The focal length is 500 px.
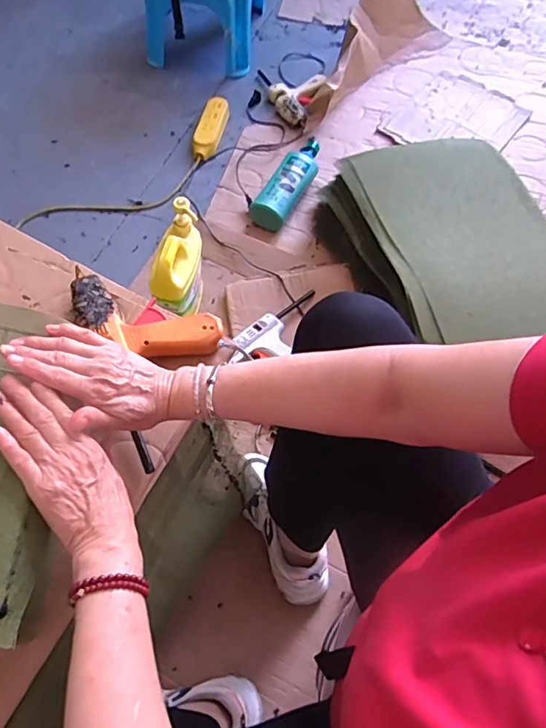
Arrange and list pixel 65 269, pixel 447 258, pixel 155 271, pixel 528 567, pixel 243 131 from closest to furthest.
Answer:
pixel 528 567 → pixel 65 269 → pixel 155 271 → pixel 447 258 → pixel 243 131

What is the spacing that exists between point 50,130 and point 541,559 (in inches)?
55.70

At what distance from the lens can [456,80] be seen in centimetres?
148.8

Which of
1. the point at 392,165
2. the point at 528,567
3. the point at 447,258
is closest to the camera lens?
the point at 528,567

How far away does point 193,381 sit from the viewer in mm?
488

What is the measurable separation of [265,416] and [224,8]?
1.25 metres

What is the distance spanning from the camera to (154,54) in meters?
1.40

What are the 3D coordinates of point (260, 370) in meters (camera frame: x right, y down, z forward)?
(-0.015, 0.010, 0.466)

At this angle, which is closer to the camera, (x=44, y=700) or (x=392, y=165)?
(x=44, y=700)

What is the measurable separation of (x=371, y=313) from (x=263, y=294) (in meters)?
0.55

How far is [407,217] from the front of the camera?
1008 millimetres

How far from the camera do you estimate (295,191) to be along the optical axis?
1168 millimetres

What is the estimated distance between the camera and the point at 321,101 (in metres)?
1.28

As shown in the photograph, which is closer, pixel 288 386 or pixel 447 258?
pixel 288 386

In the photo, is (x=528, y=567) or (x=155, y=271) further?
(x=155, y=271)

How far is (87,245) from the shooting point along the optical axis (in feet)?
3.63

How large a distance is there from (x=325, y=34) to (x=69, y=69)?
72.1 cm

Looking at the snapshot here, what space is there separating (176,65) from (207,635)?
138.2cm

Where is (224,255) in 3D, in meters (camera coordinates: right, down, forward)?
(-0.114, -0.226, 1.107)

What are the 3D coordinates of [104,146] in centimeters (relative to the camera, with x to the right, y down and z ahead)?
(-43.4, -53.5, 127.4)

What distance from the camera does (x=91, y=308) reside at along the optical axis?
588 mm

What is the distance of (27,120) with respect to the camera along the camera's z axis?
1.30m

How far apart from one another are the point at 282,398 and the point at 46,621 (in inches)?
12.28
